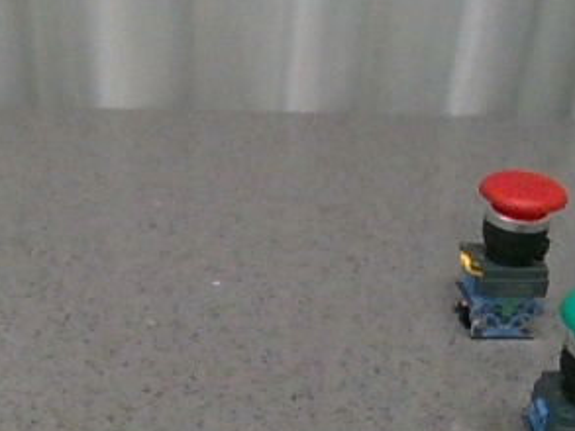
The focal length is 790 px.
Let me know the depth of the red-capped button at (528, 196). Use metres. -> Relative to the camera, the red-capped button at (528, 196) sits at a depth of 0.346 metres.
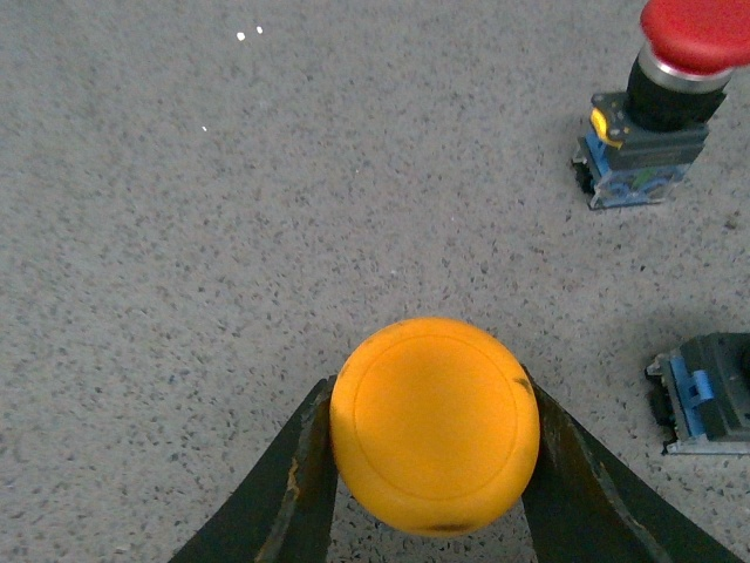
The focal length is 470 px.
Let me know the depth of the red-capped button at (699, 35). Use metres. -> Relative to the camera, the red-capped button at (699, 35) sits at a depth of 0.137 metres.
